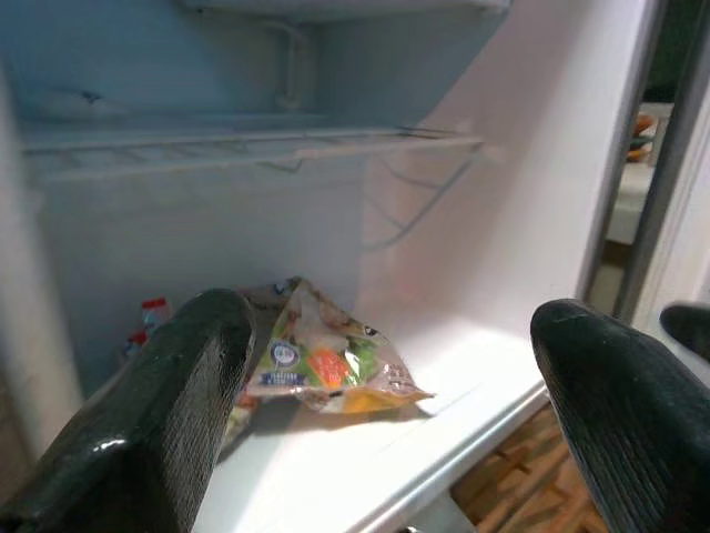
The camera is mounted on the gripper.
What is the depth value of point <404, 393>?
31.6 centimeters.
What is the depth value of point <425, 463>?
28.1 centimeters.
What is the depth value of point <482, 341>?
40.4 centimeters.
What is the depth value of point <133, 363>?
6.7 centimeters.
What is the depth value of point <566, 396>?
8.6 centimeters.
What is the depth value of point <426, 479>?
28.1 centimeters.
